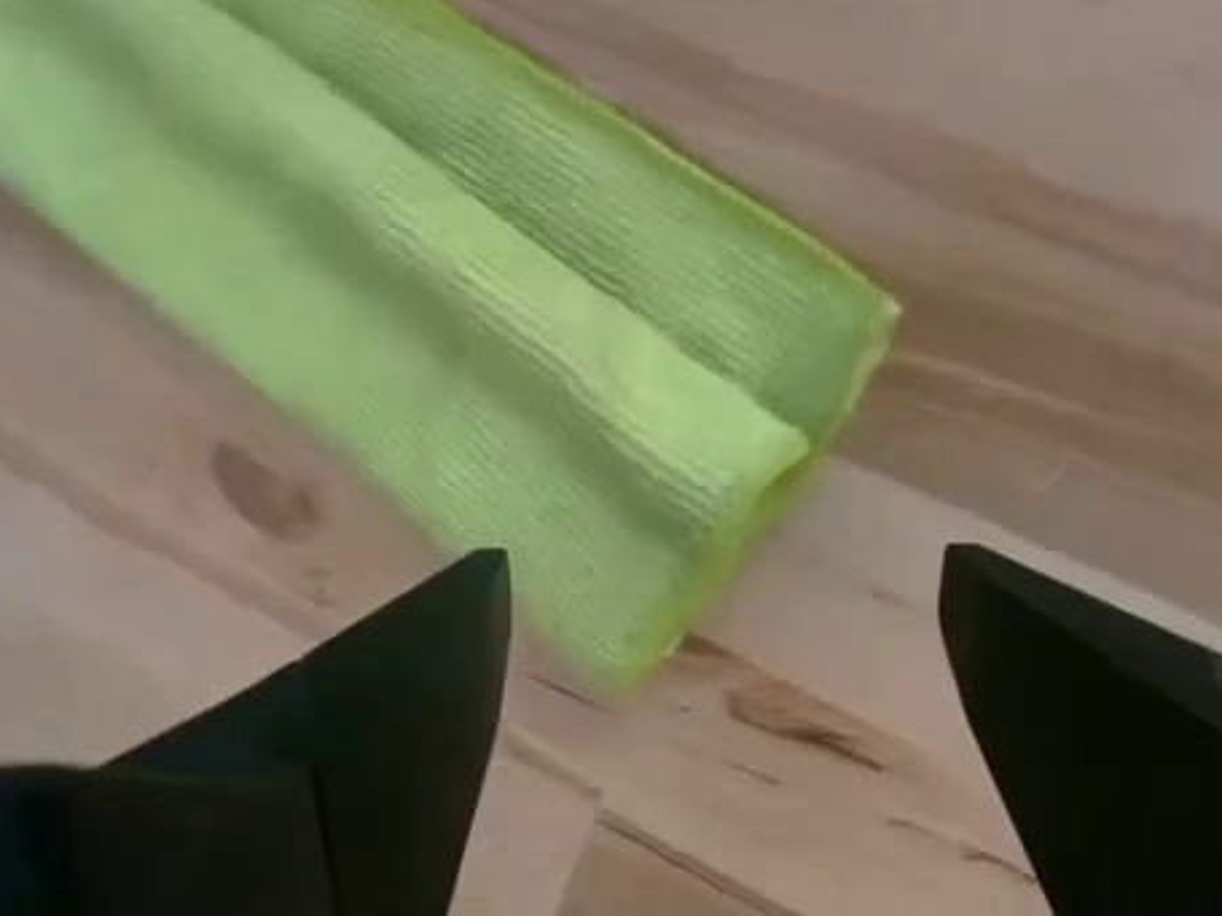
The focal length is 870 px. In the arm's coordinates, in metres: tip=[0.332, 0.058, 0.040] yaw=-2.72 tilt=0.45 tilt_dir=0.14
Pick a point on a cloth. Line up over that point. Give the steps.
Cloth: at (562, 337)
Where the gripper would land: (823, 486)
Offset right in the picture ≈ -0.045 m
Offset up in the picture ≈ 0.024 m
Picture right, in the arm's axes = (cos(yaw), sin(yaw)) = (cos(-2.72), sin(-2.72)) = (-0.912, -0.409)
Picture up, in the arm's axes = (-sin(yaw), cos(yaw)) = (0.409, -0.912)
Move = offset right · picture right + offset up · picture up = -0.045 · (-0.912, -0.409) + 0.024 · (0.409, -0.912) = (0.051, -0.003) m
New position = tip + move = (0.332, 0.058) + (0.051, -0.003) = (0.383, 0.055) m
Length of the move = √(0.051² + (-0.003)²) = 0.051 m
Lined up before moving (within 0.02 m)? 0.051 ≥ 0.02, so no
